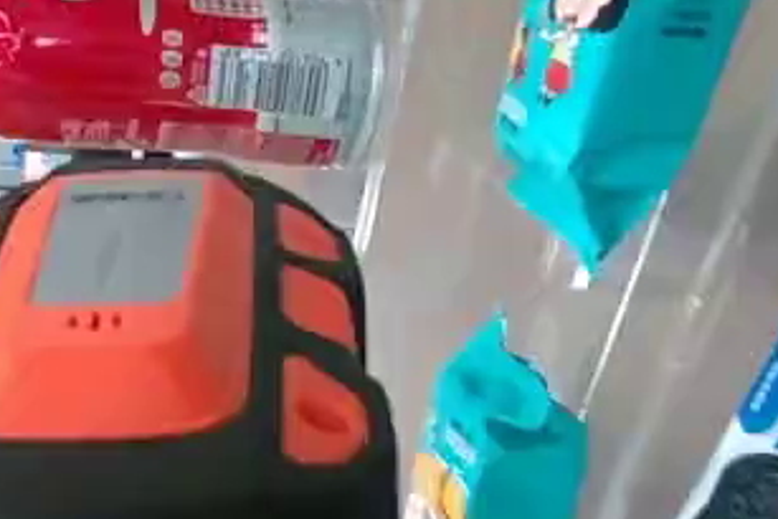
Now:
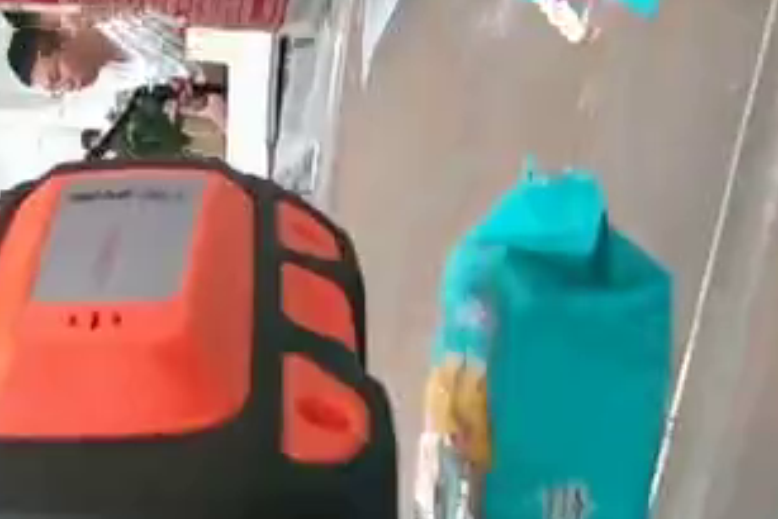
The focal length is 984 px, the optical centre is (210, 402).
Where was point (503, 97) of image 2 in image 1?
[471, 66]
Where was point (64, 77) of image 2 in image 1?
out of view
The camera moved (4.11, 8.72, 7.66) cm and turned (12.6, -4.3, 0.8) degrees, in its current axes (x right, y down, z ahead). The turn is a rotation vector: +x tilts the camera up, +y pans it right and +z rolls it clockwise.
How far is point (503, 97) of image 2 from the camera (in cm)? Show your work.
Match in image 1: (471, 66)
Lens distortion: small
Without the rotation = (471, 66) rotated by (-12.6, 4.3, -0.8) degrees = (534, 286)
Disparity in y = 286 - 97 = 189 px
Pixels from centre = 286 - 402 = -116 px
Depth = (focal length * move down - pixels from centre * move ahead) / disparity = (984 * 8.72 - (-116) * 7.66) / 189 = (8580.48 - (-888.56)) / 189 = 9469.04 / 189 = 50.1 cm
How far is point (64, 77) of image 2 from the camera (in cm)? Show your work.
Match in image 1: out of view, so can't triangulate
Depth by eye ≈ 266.1 cm
